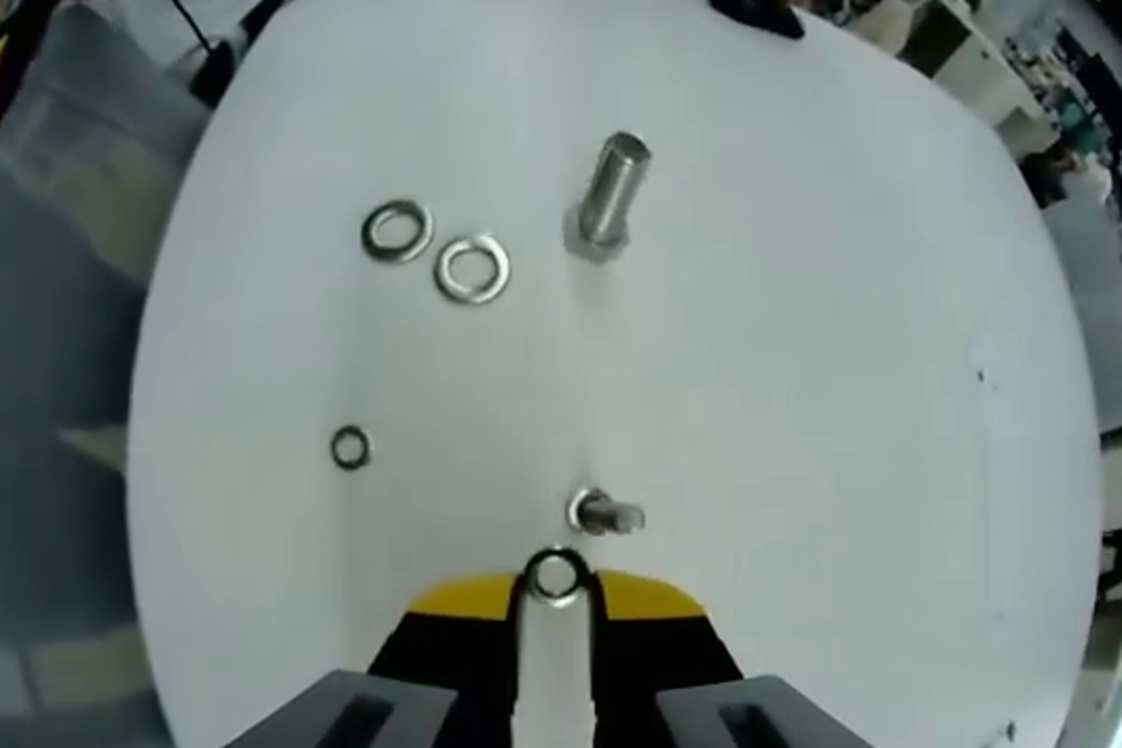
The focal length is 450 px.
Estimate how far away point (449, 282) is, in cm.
19.7
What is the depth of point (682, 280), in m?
0.211
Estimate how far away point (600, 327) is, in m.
0.200
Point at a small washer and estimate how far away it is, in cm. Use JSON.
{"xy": [468, 244], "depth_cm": 20.3}
